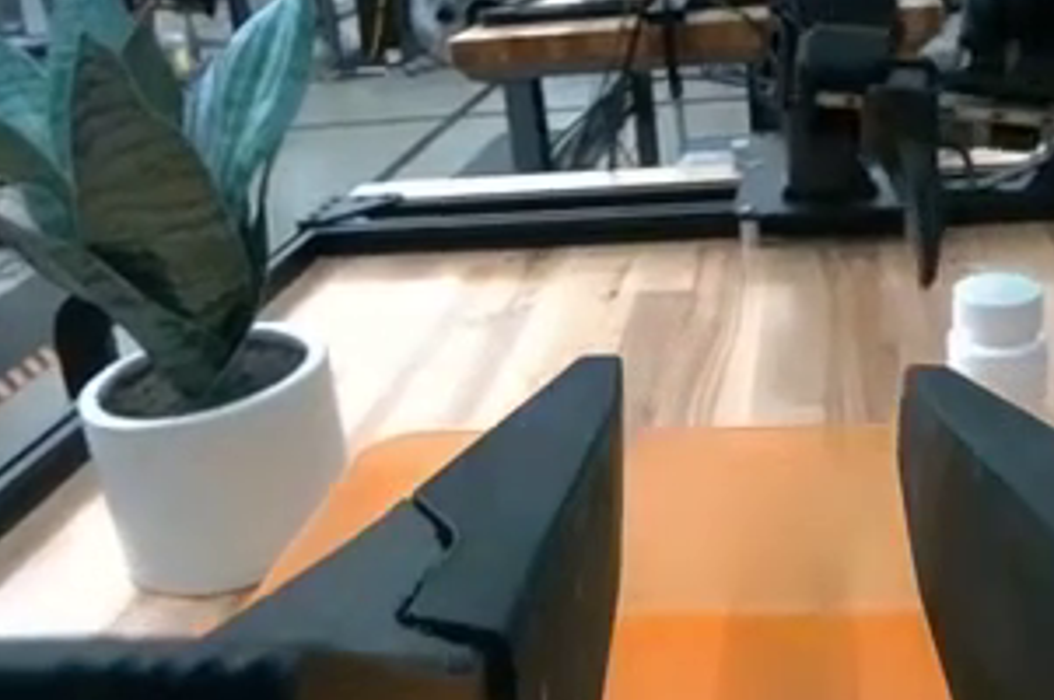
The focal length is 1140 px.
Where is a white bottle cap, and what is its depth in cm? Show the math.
Position in the image: (996, 299)
Edges: (954, 311), (1041, 311)
Span in pixels = 1041 - 954 = 87 px
Actual span ~ 3.5 cm
Depth = focal length * actual span / span in pixels = 1140 * 3.5 / 87 = 45.9 cm
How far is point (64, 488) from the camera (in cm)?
53.6
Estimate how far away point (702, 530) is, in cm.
41.1
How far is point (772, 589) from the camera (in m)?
0.412
